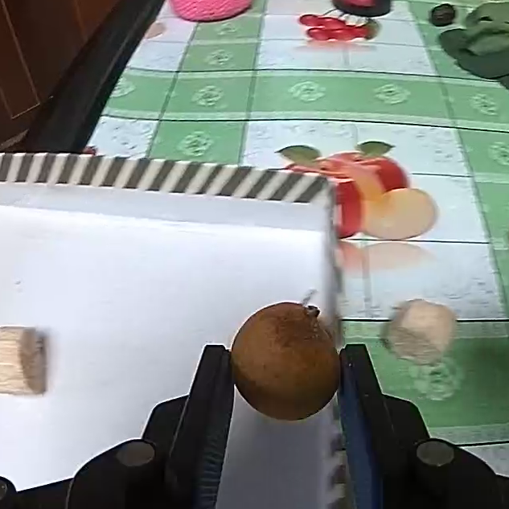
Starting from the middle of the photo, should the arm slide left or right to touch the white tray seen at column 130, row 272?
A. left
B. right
A.
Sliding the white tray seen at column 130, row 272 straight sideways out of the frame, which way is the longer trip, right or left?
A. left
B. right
B.
